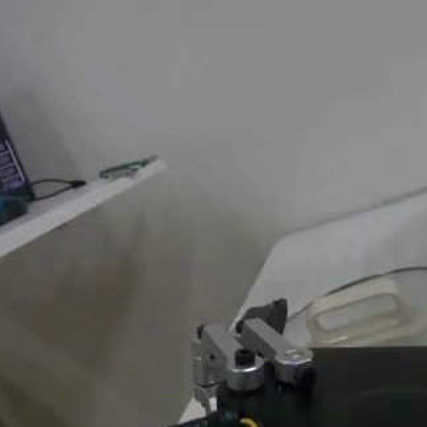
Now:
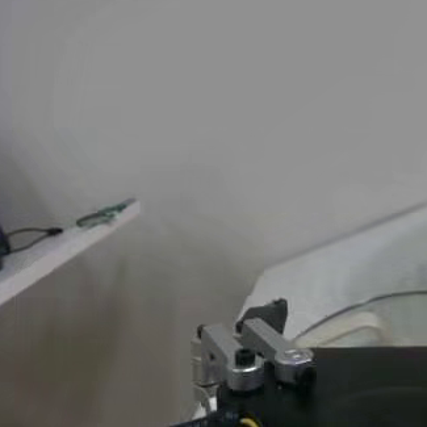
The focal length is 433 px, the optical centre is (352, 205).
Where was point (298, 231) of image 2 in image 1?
[317, 200]
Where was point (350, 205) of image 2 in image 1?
[371, 177]
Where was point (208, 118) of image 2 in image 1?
[234, 79]
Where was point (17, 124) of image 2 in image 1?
[46, 73]
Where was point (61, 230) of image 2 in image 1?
[84, 183]
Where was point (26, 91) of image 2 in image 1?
[56, 40]
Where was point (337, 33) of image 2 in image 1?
out of view
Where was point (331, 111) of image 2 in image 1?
[359, 78]
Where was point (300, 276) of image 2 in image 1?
[316, 244]
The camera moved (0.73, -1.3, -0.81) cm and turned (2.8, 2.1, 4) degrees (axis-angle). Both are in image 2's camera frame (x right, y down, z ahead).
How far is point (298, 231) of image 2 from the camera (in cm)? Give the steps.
Match in image 1: (317, 200)
Lens distortion: small
With the camera's turn undone = (317, 200) rotated by (-2.8, -2.1, -4) degrees = (301, 224)
Disparity in y = 224 - 231 = -7 px, too small to triangulate
Estimated depth: about 77.8 cm
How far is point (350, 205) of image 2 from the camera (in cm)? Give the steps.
Match in image 1: (371, 177)
Lens distortion: small
With the camera's turn undone = (371, 177) rotated by (-2.8, -2.1, -4) degrees = (354, 197)
Disparity in y = 197 - 205 = -8 px, too small to triangulate
Estimated depth: about 76.0 cm
